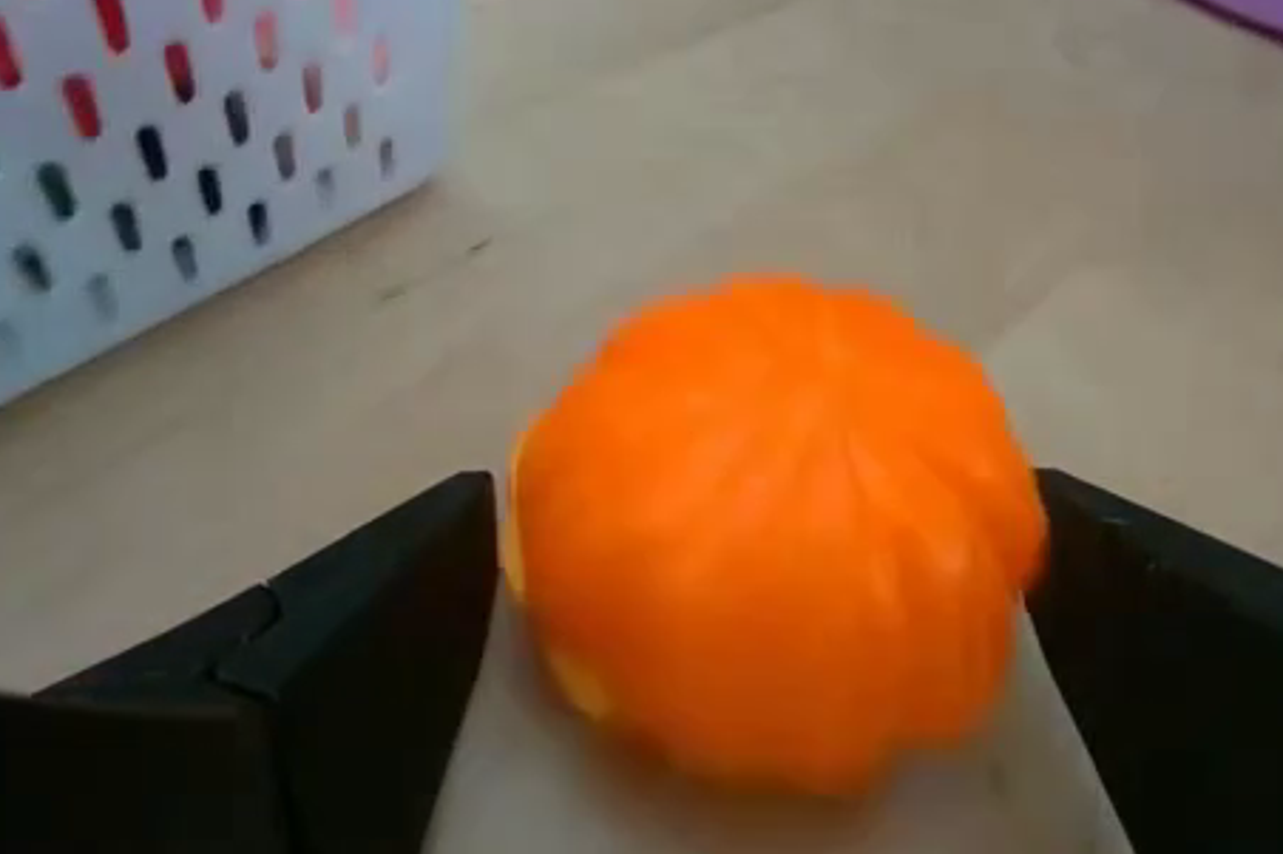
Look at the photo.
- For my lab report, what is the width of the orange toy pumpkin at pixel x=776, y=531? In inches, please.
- roughly 1.9 in
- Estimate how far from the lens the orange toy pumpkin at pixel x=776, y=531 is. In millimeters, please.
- Estimated at 75 mm.
